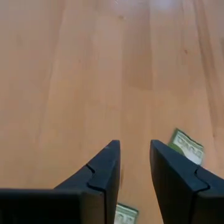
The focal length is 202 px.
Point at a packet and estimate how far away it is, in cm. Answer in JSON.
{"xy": [186, 147], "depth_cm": 27.3}
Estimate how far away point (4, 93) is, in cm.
23.6
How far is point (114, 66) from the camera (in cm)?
29.3
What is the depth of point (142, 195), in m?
0.237
